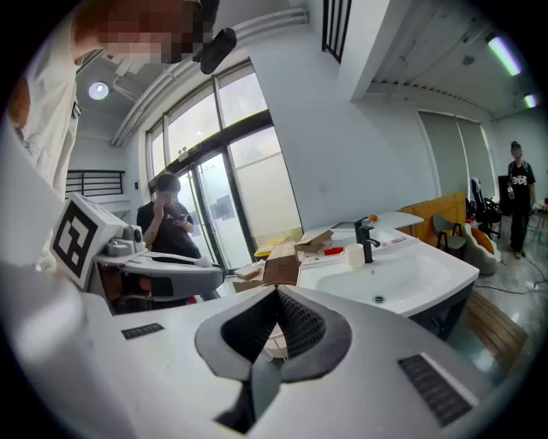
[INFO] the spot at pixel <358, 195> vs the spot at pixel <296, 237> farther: The spot at pixel <296, 237>.
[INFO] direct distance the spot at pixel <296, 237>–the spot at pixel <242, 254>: 109 centimeters.
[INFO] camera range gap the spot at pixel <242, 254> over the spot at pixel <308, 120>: 86 centimeters.
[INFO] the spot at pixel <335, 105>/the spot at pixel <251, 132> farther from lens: The spot at pixel <251, 132>.
